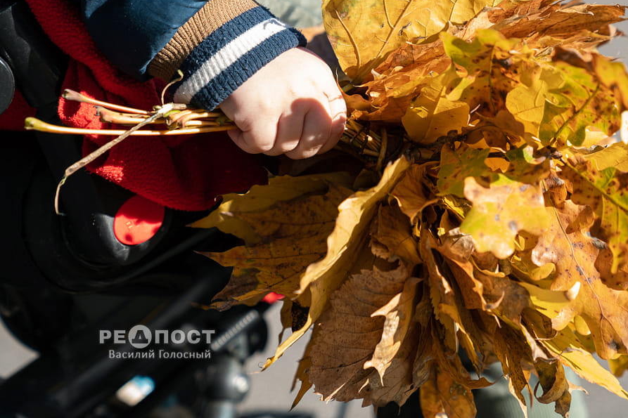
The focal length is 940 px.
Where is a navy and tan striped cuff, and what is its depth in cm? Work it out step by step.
Location: (222, 47)
Edge pixels: (161, 78), (274, 17)
Size in the image = √((274 - 161)² + (78 - 17)²) = 128 px
Actual size ≈ 6.2 cm
Distance = focal length · actual size / size in the image = 940 · 6.2 / 128 = 45.5 cm
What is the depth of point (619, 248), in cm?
42.7
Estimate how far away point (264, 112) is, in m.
0.459
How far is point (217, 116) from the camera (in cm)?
47.4
